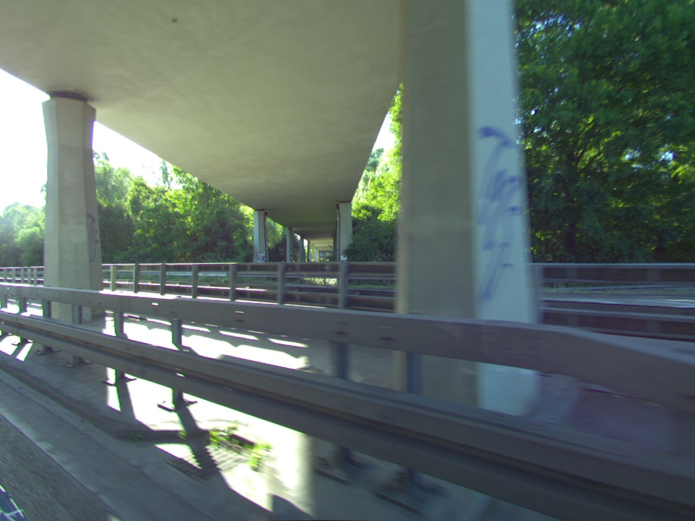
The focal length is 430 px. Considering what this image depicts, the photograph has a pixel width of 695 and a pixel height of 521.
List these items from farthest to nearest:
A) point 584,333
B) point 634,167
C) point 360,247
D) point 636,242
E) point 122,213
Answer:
point 122,213 > point 360,247 > point 636,242 > point 634,167 > point 584,333

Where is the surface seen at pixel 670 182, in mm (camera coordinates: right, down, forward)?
(15576, -3684, 21901)

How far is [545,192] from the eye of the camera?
21.0 m

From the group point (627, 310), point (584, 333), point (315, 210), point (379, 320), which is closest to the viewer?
point (584, 333)

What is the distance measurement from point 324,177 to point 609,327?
67.3 ft

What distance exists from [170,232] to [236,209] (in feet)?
26.4

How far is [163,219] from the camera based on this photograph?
39182 millimetres

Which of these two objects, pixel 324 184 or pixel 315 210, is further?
pixel 315 210

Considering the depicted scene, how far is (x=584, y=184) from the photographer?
68.2 feet

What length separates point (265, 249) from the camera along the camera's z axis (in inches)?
1392

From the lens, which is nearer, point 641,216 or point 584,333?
point 584,333

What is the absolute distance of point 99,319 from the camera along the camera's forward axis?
9.23 metres

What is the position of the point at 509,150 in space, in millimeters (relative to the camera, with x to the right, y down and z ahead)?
(1256, -839, 3463)

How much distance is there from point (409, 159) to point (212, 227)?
37.1 m

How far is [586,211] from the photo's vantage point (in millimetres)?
21066

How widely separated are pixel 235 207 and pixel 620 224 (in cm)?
3815

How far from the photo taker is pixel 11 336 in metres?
8.12

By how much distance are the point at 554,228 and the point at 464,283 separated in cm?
2355

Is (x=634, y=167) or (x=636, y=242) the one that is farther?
(x=636, y=242)

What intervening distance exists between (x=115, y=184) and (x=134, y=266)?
237 feet

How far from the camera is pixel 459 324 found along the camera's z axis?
318 inches

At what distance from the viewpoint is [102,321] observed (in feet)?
29.5

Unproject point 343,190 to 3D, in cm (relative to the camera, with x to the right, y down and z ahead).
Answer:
(-31, -418, 2674)
